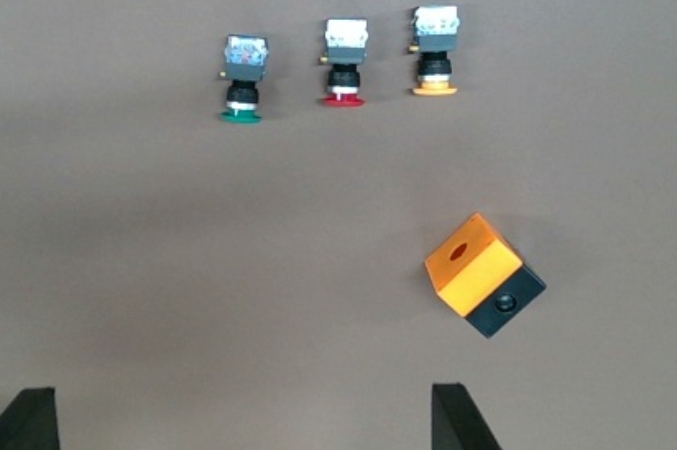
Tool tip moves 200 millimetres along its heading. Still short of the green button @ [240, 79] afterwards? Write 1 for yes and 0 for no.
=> 1
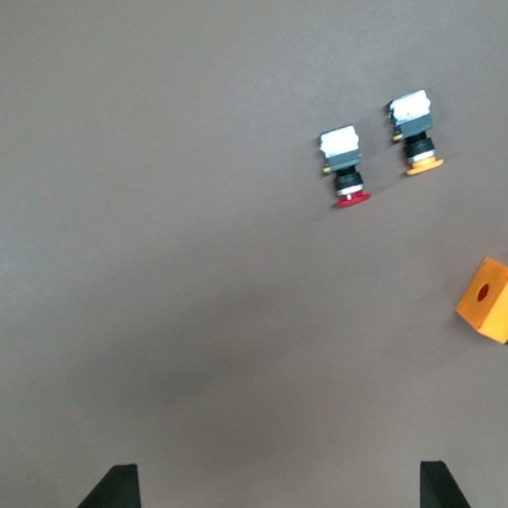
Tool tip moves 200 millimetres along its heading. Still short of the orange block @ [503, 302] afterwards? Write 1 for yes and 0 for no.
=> 1
